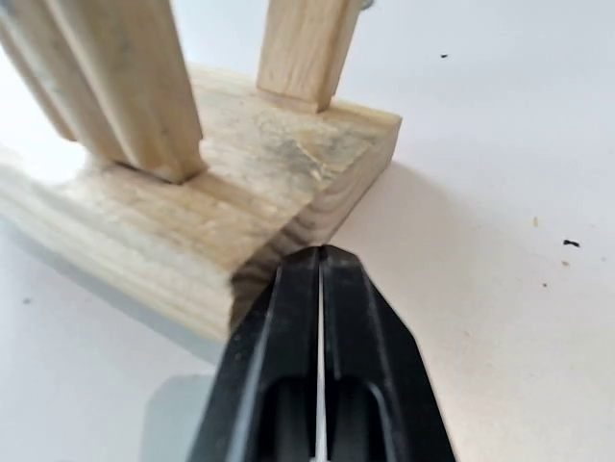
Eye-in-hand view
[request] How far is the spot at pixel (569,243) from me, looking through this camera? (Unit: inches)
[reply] It's roughly 5.0in from the lens.
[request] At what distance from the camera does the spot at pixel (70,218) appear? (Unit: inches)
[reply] Roughly 3.8in from the viewpoint.
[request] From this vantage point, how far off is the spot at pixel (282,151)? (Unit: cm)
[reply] 11.5cm.
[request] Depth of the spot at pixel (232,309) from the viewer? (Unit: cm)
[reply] Roughly 8.0cm.
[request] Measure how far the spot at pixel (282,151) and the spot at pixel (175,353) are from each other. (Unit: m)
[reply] roughly 0.086m
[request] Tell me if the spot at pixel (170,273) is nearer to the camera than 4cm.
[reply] nope
